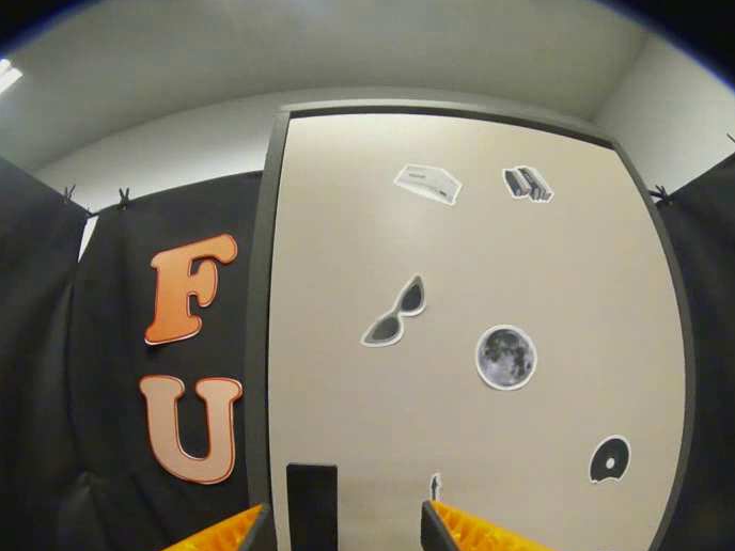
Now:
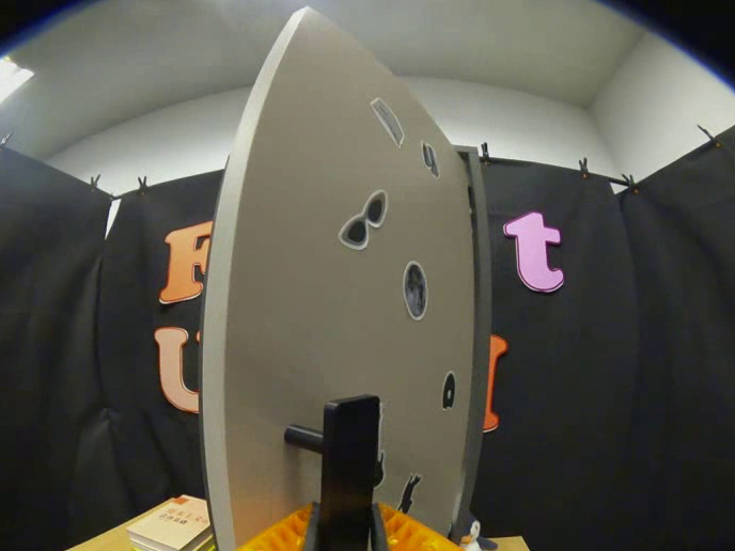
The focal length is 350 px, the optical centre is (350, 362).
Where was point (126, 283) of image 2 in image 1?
[104, 317]
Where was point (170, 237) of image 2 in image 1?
[157, 260]
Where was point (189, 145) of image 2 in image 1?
[180, 156]
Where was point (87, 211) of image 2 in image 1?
[57, 227]
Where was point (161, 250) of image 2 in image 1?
[147, 276]
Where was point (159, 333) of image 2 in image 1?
[146, 383]
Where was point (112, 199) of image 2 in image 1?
[88, 215]
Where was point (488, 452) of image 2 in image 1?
hidden
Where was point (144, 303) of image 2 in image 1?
[127, 344]
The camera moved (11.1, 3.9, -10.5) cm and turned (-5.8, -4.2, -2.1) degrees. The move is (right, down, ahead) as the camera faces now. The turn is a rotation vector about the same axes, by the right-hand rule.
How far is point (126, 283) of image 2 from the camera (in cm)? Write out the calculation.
In image 1: (104, 317)
Lens distortion: too large to triangulate
Estimated depth ~ 94.8 cm
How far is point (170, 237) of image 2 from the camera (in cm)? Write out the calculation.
In image 1: (157, 260)
Lens distortion: too large to triangulate
Estimated depth ~ 93.5 cm
